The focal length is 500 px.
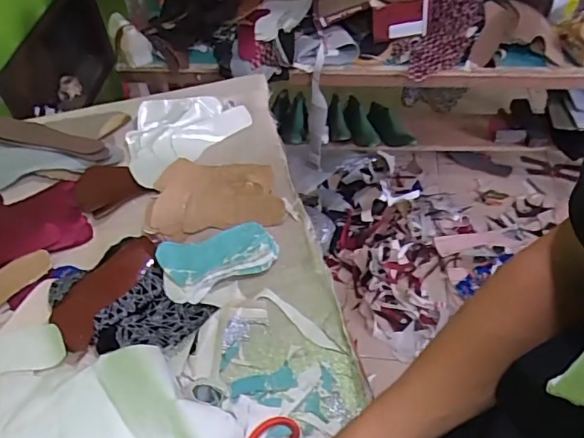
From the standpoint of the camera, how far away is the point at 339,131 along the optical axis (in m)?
1.646

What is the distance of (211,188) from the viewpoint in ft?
2.762

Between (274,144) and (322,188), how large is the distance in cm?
90.9

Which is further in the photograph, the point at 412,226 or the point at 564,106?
the point at 412,226

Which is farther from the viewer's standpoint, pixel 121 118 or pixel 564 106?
pixel 564 106

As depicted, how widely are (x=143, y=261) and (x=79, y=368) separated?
6.86 inches

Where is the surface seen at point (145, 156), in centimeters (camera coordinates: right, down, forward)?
(-26.7, -11.5, 90.8)

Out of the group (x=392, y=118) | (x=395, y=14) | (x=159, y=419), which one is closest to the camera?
(x=159, y=419)

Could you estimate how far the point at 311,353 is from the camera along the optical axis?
69.5 centimetres

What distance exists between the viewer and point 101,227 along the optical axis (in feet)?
2.717

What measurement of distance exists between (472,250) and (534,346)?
1368mm

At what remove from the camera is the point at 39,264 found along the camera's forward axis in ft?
2.537

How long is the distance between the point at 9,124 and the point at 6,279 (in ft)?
1.058

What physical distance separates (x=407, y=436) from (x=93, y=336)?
46.2cm

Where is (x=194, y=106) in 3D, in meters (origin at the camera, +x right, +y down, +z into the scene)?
(-0.185, -0.215, 0.952)

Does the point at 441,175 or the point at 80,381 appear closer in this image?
the point at 80,381

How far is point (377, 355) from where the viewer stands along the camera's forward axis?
148.9 centimetres

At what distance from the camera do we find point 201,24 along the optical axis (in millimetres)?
1247

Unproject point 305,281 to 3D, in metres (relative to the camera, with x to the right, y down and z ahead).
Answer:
(0.020, 0.096, 0.778)

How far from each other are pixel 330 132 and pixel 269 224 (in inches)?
34.26

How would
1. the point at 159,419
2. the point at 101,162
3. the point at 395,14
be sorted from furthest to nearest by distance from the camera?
the point at 395,14 > the point at 101,162 > the point at 159,419

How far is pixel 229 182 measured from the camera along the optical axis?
84.8cm

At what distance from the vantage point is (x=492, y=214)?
1.781 meters
